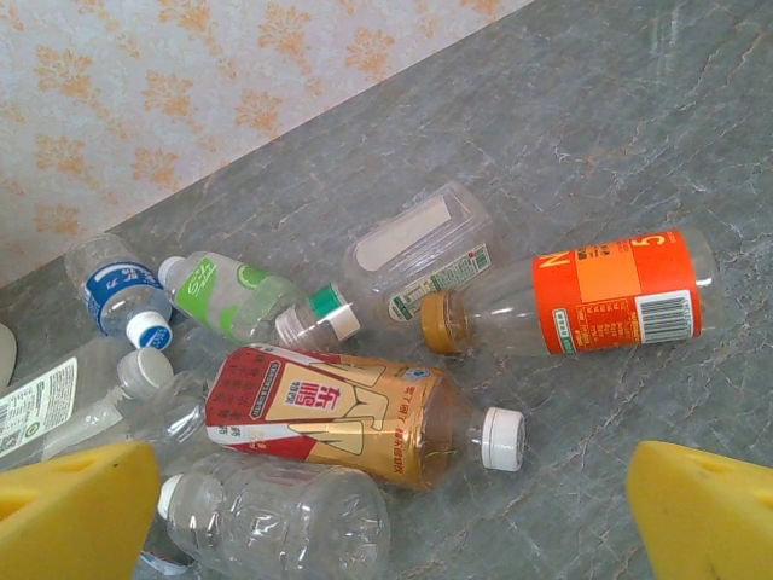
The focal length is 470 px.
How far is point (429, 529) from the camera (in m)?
0.262
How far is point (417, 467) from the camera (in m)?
0.233
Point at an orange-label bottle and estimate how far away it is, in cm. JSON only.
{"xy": [621, 293], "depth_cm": 23.7}
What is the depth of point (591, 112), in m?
0.398
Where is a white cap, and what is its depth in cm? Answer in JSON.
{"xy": [503, 438], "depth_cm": 23.1}
